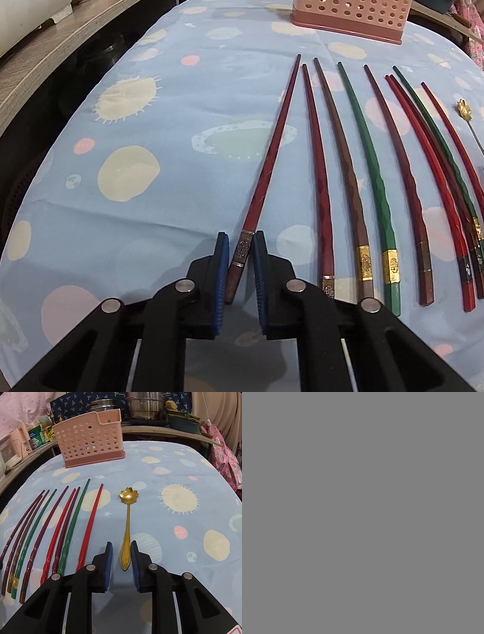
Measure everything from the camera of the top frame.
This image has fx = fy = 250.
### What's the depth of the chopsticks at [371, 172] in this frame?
Approx. 15.0 cm

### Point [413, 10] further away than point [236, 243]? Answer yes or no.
Yes

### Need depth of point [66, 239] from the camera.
Approx. 12.9 cm

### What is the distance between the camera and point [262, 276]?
Approx. 8.6 cm

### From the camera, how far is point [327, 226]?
Approx. 13.3 cm

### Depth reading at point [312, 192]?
Approx. 14.5 cm

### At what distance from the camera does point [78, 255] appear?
Approx. 12.4 cm

